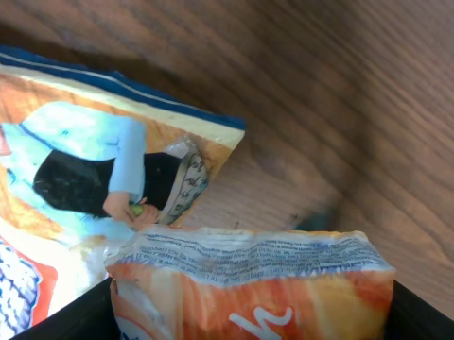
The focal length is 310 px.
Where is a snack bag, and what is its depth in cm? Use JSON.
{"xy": [210, 283], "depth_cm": 6.3}
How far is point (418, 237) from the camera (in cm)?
22.5
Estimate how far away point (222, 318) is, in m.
0.062
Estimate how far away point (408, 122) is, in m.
0.203
